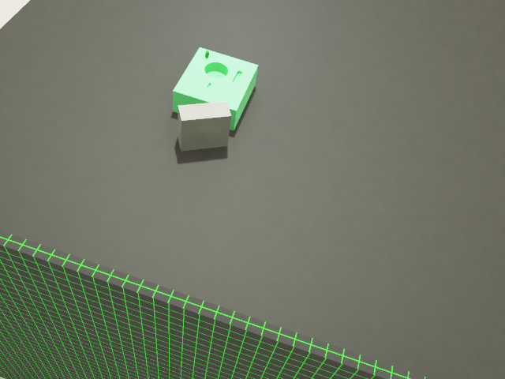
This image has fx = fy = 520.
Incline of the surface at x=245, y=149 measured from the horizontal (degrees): 0
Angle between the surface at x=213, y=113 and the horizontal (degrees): 1
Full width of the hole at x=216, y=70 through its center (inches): 2.0
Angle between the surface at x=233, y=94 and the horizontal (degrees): 0
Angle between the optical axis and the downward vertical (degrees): 37
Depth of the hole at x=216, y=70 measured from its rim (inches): 0.8
